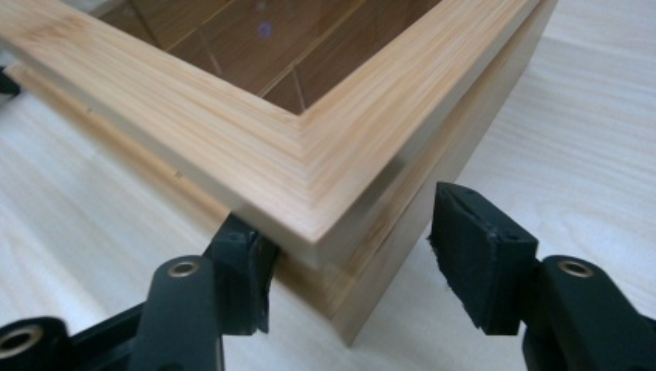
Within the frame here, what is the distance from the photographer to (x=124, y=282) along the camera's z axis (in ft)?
0.615

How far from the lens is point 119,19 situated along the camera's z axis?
20.8 centimetres

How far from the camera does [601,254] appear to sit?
0.167 meters

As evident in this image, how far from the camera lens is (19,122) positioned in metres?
0.272

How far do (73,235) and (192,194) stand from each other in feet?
0.545

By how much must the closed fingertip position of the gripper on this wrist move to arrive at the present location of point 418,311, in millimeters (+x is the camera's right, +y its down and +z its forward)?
(35, 55, 50)

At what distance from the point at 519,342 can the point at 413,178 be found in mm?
110

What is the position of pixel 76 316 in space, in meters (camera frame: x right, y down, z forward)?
(-0.136, 0.071, 0.180)

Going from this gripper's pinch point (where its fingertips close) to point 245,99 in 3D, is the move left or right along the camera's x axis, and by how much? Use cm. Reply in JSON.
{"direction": "left", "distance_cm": 2.9}

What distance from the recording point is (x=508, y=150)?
20.5 centimetres

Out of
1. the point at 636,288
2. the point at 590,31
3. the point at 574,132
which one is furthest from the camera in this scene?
the point at 590,31

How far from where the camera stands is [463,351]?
0.496 ft

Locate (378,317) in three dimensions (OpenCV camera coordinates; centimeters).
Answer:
(2.5, 6.4, 16.2)

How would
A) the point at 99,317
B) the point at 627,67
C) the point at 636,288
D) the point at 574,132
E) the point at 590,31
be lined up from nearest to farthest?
the point at 636,288 → the point at 99,317 → the point at 574,132 → the point at 627,67 → the point at 590,31

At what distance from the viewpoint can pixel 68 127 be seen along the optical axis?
0.262 meters

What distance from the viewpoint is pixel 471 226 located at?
77 millimetres

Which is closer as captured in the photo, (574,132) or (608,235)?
(608,235)

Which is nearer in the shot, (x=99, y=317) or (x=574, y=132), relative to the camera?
(x=99, y=317)

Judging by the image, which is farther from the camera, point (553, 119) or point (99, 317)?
point (553, 119)

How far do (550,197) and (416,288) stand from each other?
0.092 metres

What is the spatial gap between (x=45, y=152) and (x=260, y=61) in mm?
178

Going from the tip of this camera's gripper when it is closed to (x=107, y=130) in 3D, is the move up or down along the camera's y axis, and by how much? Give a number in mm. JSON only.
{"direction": "up", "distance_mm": 28}

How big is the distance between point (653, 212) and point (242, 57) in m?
0.248

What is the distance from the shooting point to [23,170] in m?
0.243

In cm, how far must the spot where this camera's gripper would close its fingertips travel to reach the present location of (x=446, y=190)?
3.2

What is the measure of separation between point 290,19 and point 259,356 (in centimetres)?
21.1

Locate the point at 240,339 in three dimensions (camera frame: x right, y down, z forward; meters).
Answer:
(-0.043, 0.076, 0.165)
